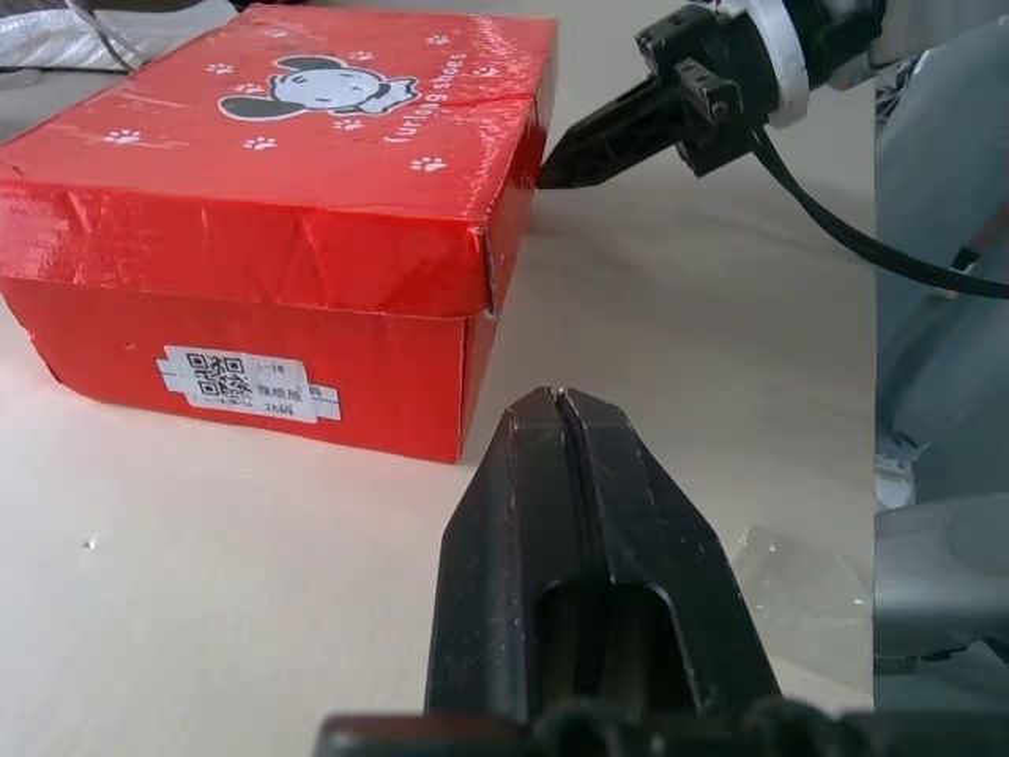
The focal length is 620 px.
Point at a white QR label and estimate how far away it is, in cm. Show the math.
Pixel: (237, 382)
Edge pixels: (160, 370), (338, 397)
Size in pixels = sqrt((338 - 160)**2 + (397 - 370)**2) = 180 px
Actual size ~ 5.6 cm
Depth = focal length * actual size / size in pixels = 620 * 5.6 / 180 = 19.3 cm
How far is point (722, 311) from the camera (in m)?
0.273
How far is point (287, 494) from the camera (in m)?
0.189
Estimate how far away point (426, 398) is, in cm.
18.3
